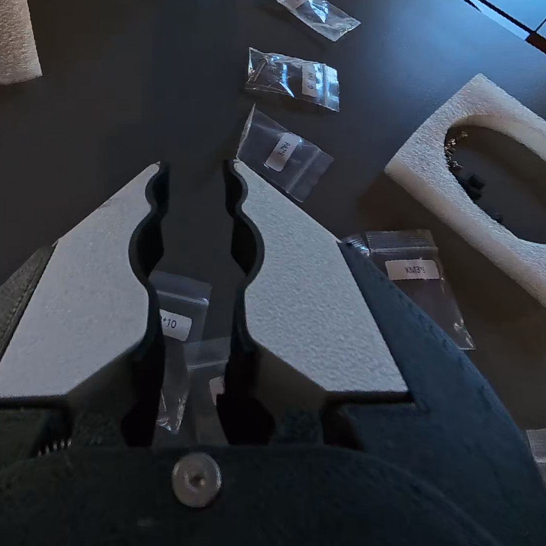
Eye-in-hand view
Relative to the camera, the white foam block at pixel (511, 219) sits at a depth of 267 millimetres.
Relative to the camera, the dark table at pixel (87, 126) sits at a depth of 195 millimetres.
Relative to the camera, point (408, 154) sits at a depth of 242 millimetres.
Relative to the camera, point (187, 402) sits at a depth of 172 millimetres.
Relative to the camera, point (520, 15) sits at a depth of 361 millimetres.
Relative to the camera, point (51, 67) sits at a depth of 198 millimetres.
